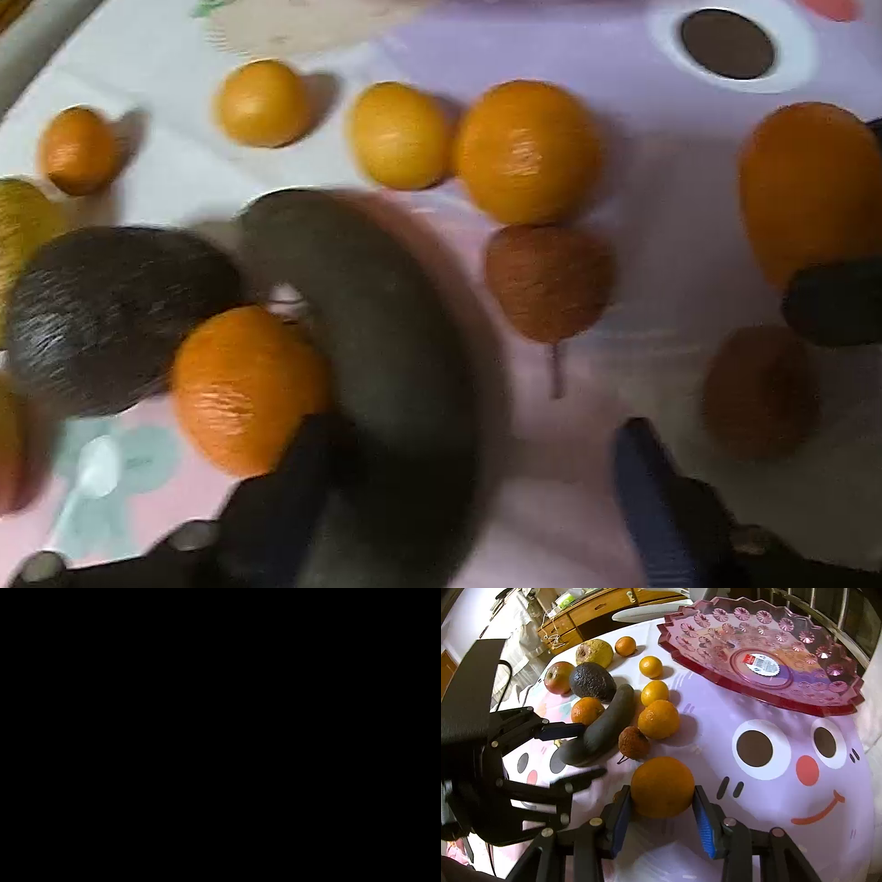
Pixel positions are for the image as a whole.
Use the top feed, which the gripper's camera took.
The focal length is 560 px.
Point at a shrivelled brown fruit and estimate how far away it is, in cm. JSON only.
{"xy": [546, 278], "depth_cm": 12.5}
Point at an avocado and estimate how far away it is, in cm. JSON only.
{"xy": [120, 319], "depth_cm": 12.5}
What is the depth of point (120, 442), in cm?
15.6
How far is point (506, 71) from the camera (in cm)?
18.5
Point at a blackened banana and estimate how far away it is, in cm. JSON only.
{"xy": [374, 400], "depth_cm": 12.0}
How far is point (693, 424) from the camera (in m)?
0.13
